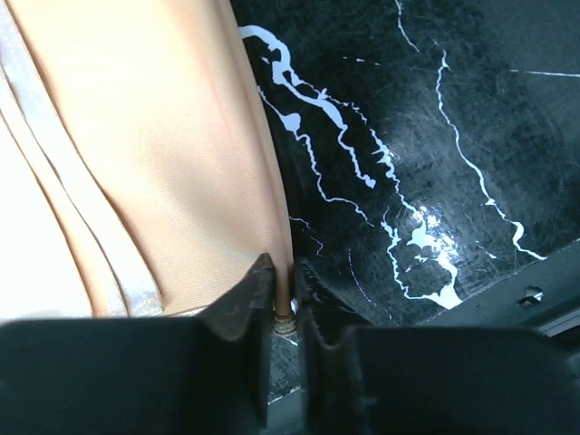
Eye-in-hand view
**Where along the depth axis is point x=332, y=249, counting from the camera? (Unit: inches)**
5.9 in

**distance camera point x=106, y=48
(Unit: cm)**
13.4 cm

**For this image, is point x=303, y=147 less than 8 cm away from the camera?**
no

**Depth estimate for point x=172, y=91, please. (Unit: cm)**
13.5 cm

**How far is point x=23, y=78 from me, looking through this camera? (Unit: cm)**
14.0 cm

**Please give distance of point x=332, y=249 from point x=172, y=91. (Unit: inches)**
3.5 in

